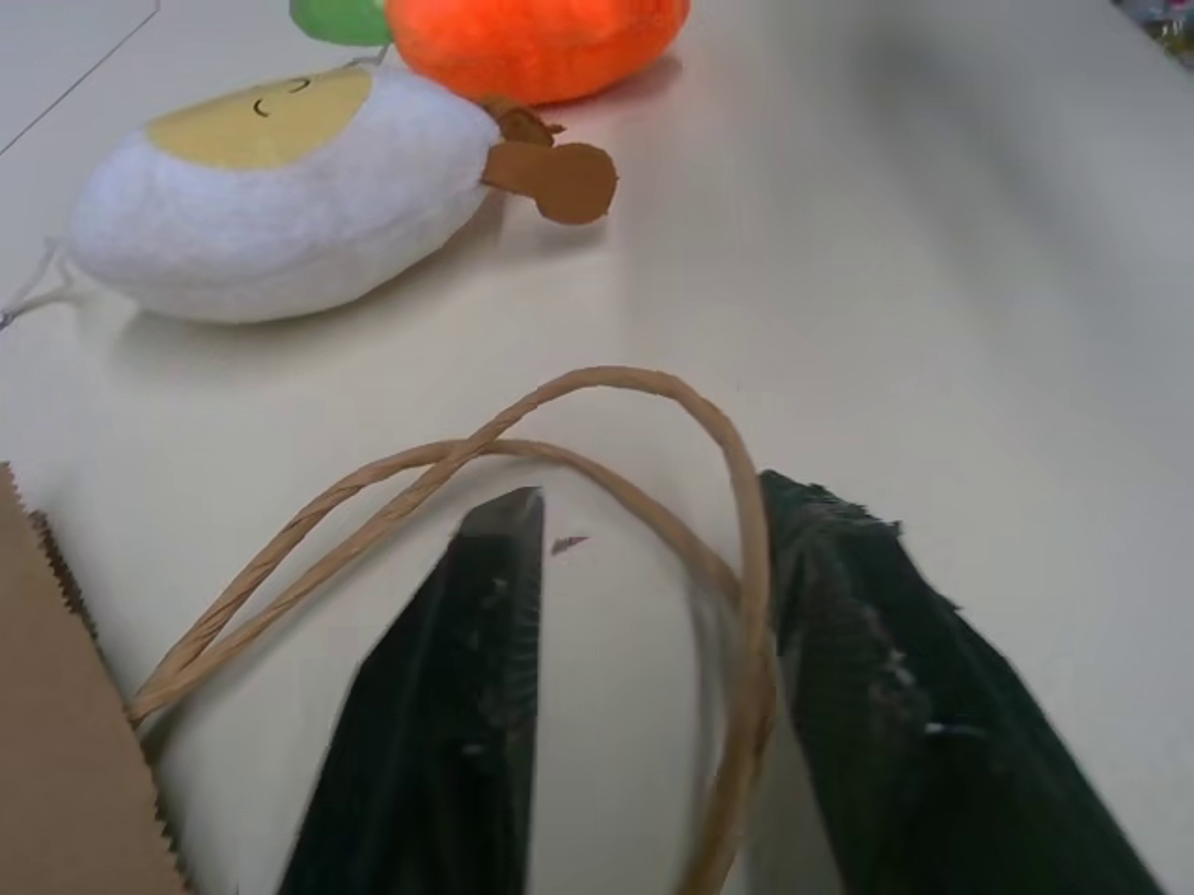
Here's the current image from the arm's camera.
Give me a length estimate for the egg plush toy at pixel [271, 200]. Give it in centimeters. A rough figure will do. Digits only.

11

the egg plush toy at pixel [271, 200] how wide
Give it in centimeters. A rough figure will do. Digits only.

5

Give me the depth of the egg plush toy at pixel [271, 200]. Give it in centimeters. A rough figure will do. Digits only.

15

